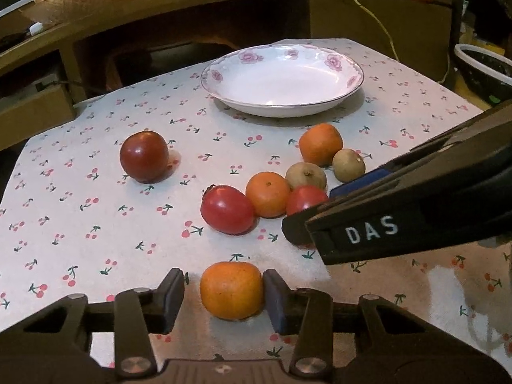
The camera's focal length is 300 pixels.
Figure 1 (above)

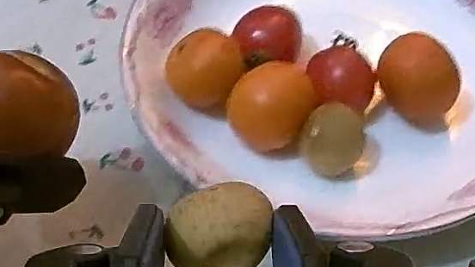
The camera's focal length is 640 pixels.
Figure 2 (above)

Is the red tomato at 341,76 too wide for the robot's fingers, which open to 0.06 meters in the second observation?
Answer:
Nope
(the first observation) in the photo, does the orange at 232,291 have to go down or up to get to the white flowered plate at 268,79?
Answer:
Up
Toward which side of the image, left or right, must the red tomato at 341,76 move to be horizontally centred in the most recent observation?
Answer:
Left
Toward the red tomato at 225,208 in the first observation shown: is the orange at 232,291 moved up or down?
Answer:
Up
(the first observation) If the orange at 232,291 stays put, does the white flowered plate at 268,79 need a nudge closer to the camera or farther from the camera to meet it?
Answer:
Closer
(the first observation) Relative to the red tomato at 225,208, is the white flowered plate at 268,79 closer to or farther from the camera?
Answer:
Farther
